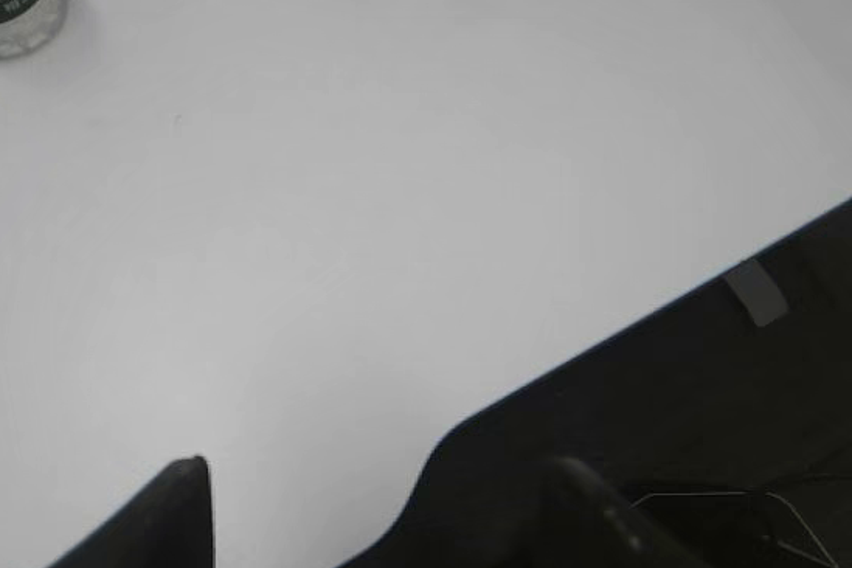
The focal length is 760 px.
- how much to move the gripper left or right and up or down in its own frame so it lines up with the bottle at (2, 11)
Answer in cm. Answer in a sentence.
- It's 16.8 centimeters to the left and 7.7 centimeters up in the gripper's frame.
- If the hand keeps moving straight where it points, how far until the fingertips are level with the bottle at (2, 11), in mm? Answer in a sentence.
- In the gripper's forward direction, the gap from the tips to the bottle at (2, 11) measures 283 millimeters.
